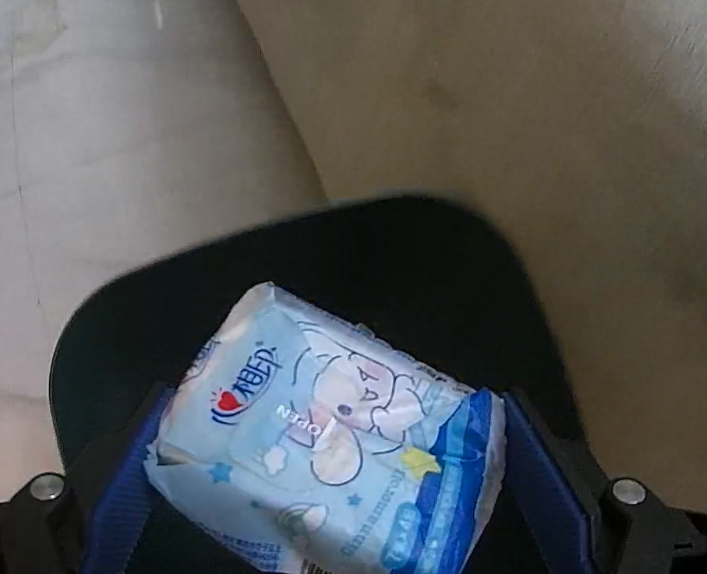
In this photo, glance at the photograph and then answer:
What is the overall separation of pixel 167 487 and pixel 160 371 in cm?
10.8

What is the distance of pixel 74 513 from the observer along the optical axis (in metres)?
0.066

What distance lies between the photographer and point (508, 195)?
20.0 centimetres

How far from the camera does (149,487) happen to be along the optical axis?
89 mm

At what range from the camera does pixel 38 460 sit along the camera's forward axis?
38.5 cm

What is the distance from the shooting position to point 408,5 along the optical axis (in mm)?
211

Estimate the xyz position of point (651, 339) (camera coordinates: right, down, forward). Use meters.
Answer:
(0.111, 0.021, 0.154)

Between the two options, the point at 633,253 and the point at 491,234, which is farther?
the point at 491,234

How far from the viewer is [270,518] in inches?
3.23

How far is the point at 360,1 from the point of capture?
24.8 centimetres

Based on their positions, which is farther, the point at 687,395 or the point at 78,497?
the point at 687,395

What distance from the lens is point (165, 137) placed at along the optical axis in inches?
19.33

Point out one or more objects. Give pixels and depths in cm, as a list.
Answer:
- black bin (215,294): 19.2 cm
- blue tissue pack (331,441): 9.2 cm

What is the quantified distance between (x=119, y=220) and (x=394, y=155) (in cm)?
32.8

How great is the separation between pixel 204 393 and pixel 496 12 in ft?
0.586

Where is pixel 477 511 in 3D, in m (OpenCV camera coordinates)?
(0.026, 0.047, 0.090)

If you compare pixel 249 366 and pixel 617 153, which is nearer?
pixel 249 366

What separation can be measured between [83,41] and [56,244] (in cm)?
29.1
